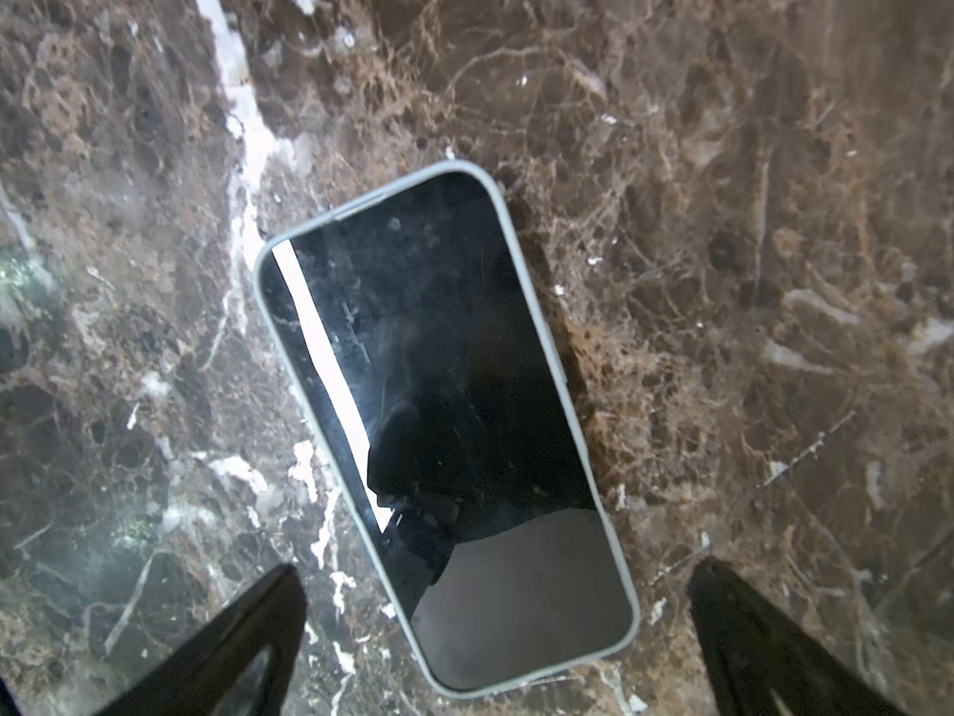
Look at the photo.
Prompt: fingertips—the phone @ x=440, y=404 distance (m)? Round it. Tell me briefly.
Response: About 0.05 meters from the phone @ x=440, y=404.

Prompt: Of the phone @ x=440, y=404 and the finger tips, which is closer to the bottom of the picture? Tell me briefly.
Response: The finger tips are nearer the bottom of the picture than the phone @ x=440, y=404.

